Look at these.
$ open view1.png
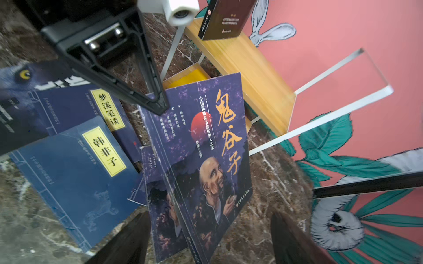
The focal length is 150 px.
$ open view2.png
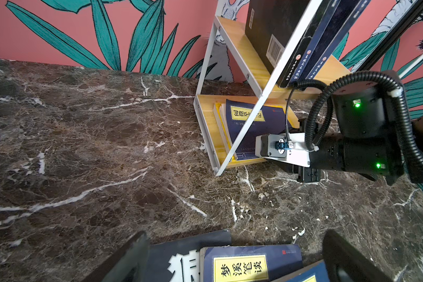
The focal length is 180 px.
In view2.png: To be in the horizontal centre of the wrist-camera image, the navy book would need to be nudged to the left.
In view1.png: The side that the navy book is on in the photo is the left.
